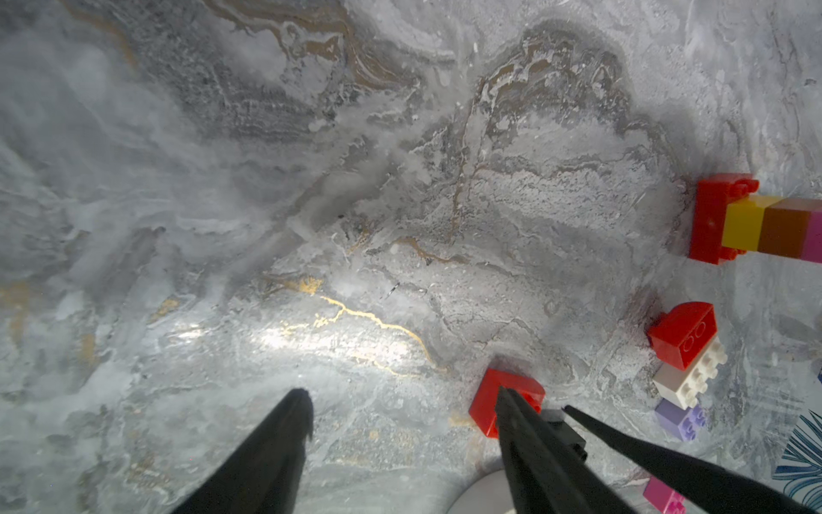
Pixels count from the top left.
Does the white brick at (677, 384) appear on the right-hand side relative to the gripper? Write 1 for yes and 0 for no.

1

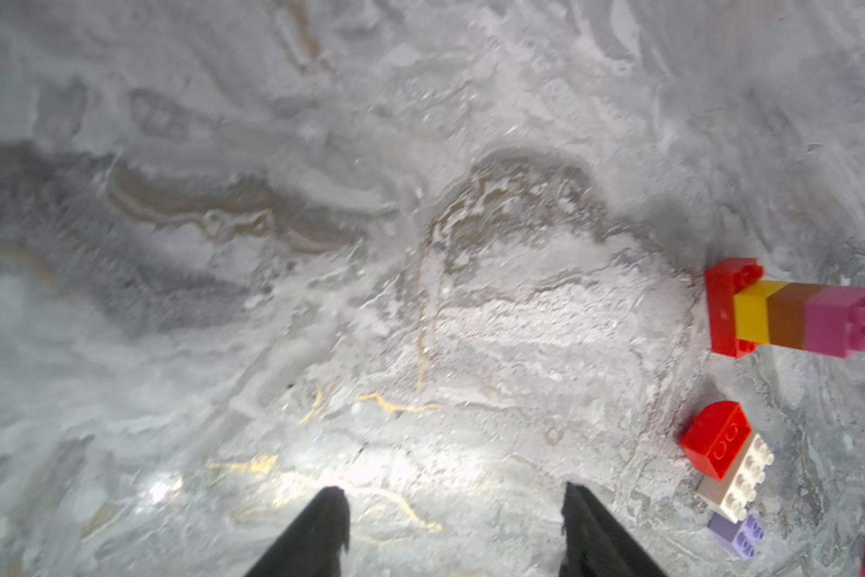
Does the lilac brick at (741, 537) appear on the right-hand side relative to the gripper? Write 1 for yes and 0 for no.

1

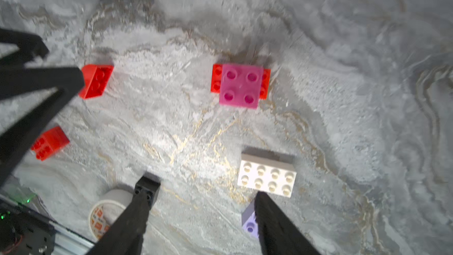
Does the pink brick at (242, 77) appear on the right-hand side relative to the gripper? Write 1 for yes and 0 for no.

1

